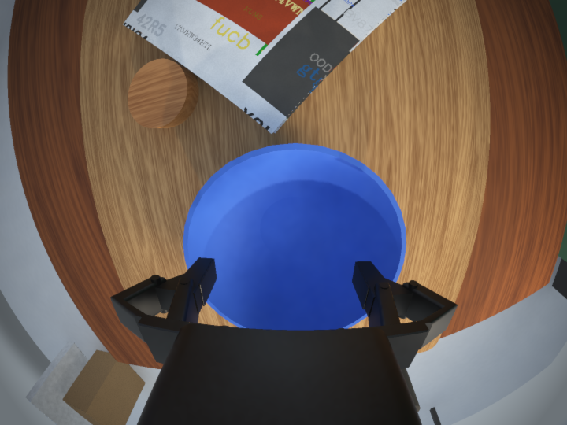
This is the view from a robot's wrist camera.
What distance is the bowl at (294, 236) from the camera at (cm)? A rough figure will do. Just the number. Answer: 18
Say the depth of the spot at pixel (359, 219). Answer in cm. A rough figure will do. Just the number. Answer: 16
Need depth of the spot at pixel (214, 186) from the camera. Answer in cm. A rough figure will do. Just the number. Answer: 13
What's the z-distance of the cylinder at (162, 94) from the camera (cm)? A rough figure will do. Just the number. Answer: 13
Find the depth of the spot at pixel (14, 204). Answer in cm. A rough figure will do. Just the number. Answer: 109
camera to the spot at pixel (57, 280) distance pls
Answer in cm. A rough figure will do. Just the number. Answer: 130
